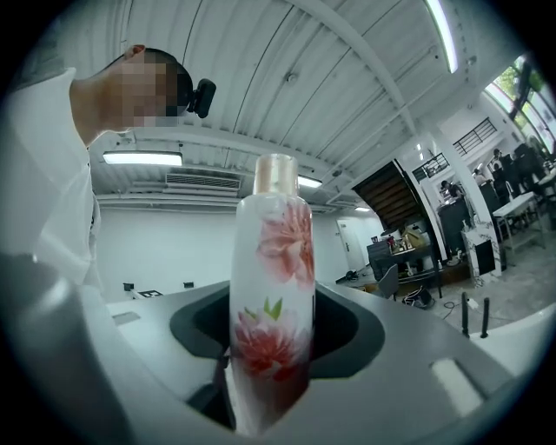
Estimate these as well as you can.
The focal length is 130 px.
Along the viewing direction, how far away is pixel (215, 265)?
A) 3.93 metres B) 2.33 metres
B
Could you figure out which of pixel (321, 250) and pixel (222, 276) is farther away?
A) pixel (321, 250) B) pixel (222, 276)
A
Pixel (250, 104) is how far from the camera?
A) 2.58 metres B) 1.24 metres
B
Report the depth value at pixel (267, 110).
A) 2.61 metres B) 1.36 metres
B
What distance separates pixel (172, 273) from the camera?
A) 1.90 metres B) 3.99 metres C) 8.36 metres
A
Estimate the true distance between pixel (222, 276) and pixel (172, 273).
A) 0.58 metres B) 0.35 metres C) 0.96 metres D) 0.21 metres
C
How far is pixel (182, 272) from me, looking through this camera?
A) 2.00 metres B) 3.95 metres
A
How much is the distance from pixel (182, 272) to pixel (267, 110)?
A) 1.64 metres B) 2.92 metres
B
